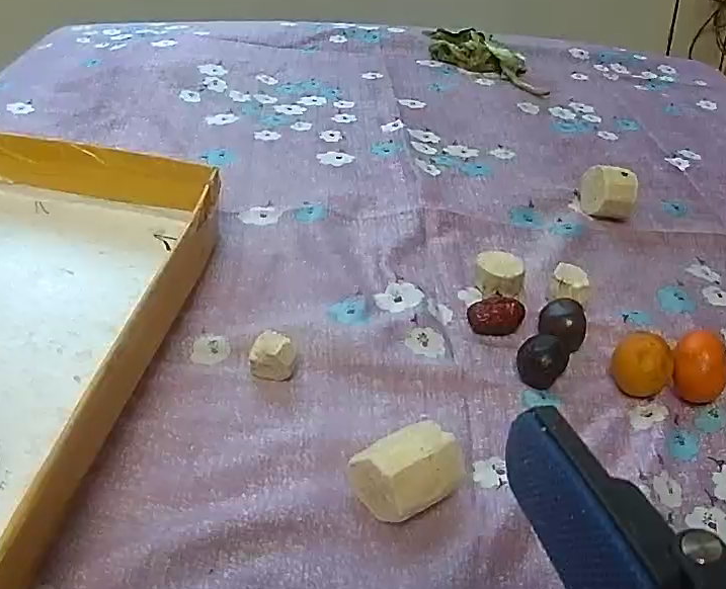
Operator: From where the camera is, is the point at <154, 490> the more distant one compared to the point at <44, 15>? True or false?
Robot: False
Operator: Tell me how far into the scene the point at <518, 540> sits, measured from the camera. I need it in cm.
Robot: Approximately 22 cm
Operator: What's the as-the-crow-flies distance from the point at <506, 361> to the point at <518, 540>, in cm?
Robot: Approximately 10 cm
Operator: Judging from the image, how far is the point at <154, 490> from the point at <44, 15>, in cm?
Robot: Approximately 135 cm
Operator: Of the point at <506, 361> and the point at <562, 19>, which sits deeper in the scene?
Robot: The point at <562, 19>
